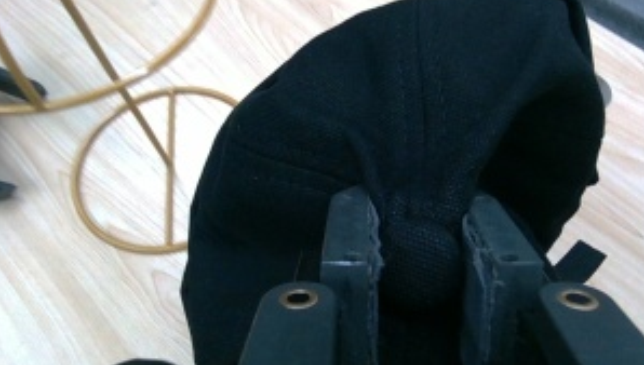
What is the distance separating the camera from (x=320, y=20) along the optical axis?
480 millimetres

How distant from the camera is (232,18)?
48.6 centimetres

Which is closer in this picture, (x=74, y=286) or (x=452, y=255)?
(x=452, y=255)

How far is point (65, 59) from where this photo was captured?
1.548 feet

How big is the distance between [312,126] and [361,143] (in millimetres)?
13

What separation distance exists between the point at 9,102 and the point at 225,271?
41.1 cm

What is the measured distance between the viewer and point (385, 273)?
0.306 ft

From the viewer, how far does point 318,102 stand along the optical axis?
0.115 meters

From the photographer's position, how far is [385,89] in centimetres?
11.2

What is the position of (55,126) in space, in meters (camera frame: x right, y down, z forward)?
(-0.232, -0.049, 0.434)

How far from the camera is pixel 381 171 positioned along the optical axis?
105 mm

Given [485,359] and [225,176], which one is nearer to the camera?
[485,359]

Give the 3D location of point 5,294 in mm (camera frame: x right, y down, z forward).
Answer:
(-231, 83, 364)

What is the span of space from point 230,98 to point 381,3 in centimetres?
18.9

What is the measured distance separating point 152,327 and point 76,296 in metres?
0.064

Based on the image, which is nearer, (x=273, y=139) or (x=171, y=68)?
(x=273, y=139)

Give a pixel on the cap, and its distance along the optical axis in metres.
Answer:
(420, 98), 0.108 metres

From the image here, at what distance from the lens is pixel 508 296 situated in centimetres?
7.5
